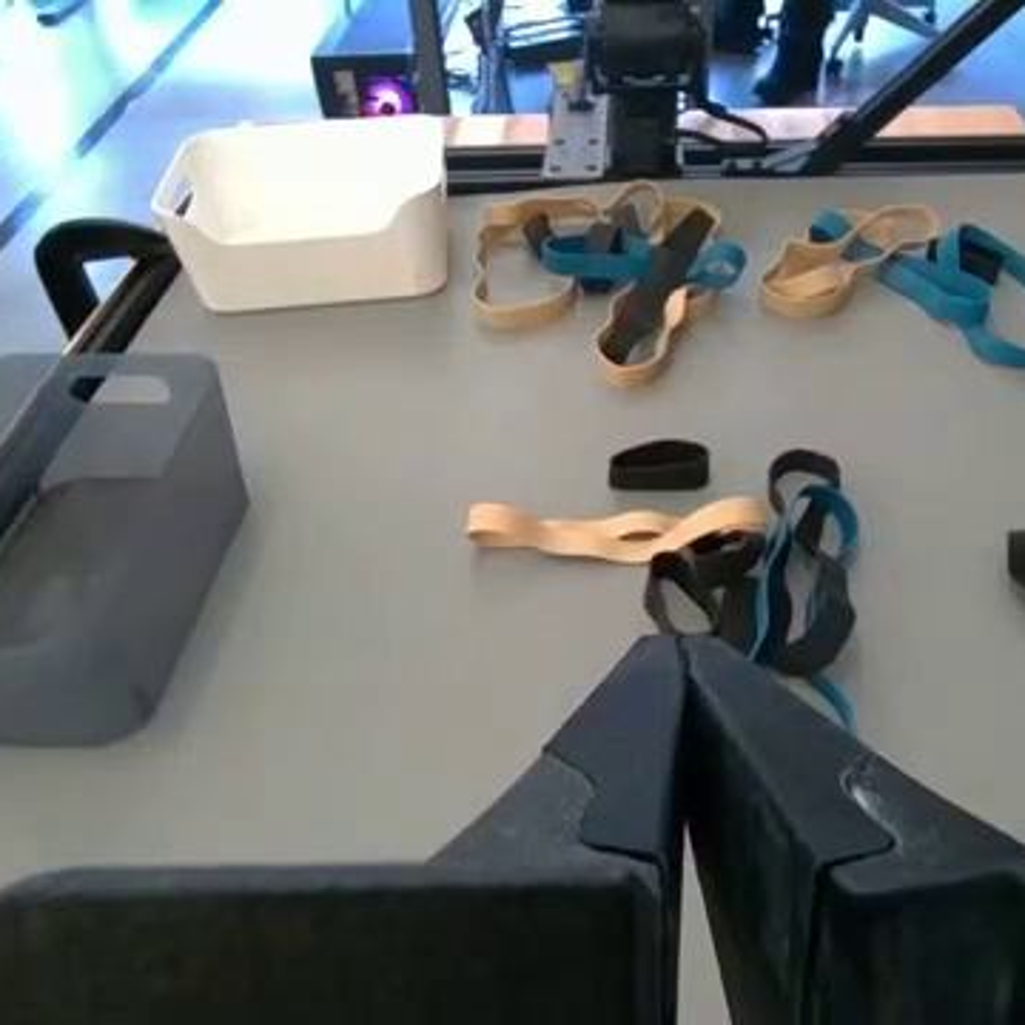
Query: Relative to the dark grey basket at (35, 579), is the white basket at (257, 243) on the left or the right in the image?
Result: right
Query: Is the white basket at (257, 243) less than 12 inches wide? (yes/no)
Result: yes
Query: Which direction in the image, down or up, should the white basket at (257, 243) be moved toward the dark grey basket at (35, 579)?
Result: down
